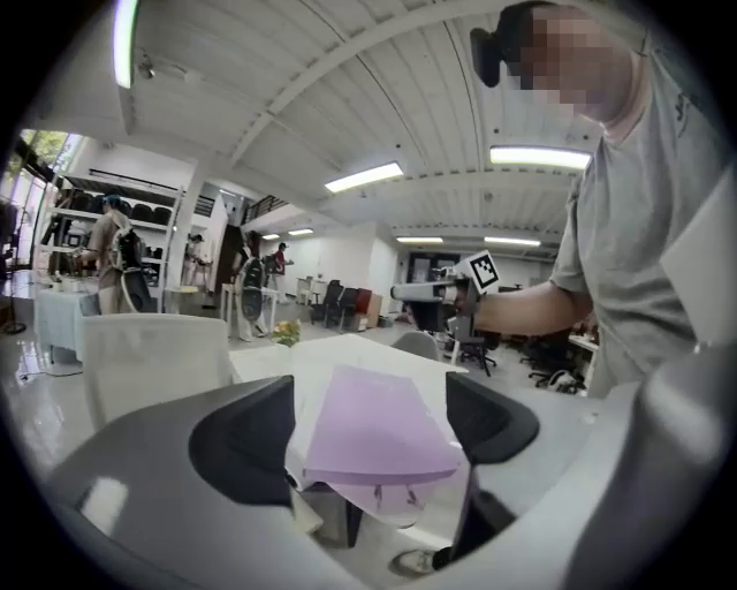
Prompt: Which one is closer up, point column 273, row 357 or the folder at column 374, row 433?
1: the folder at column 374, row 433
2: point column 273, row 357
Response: 1

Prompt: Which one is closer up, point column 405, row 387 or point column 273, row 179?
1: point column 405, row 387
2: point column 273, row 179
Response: 1

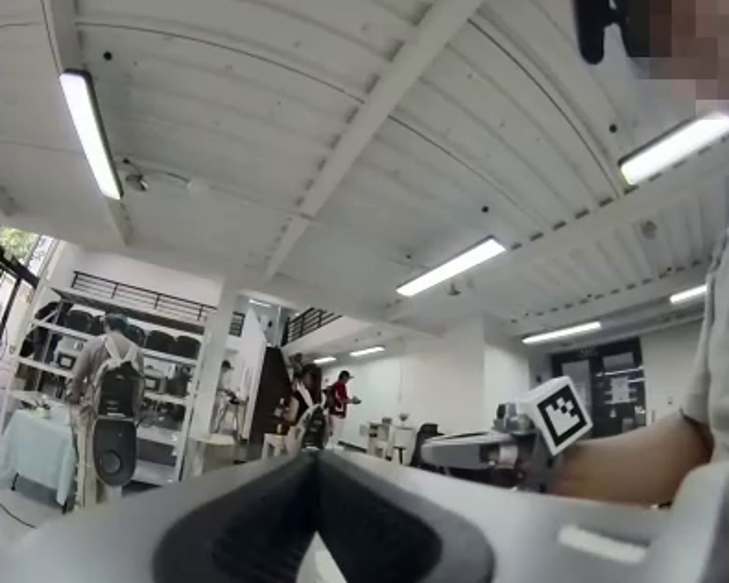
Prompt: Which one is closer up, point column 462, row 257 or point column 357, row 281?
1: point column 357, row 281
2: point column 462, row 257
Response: 2

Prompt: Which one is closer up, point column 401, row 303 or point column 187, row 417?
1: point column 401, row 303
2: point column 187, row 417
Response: 2

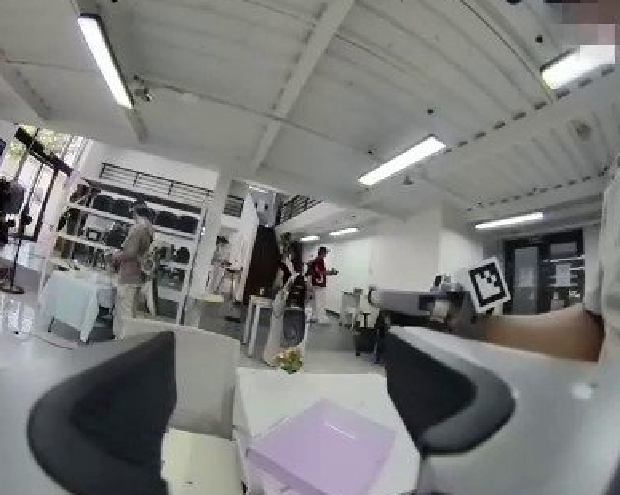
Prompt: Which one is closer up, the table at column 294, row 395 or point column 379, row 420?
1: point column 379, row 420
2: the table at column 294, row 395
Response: 1

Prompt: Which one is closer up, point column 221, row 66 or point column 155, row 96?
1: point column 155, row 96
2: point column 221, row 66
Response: 2

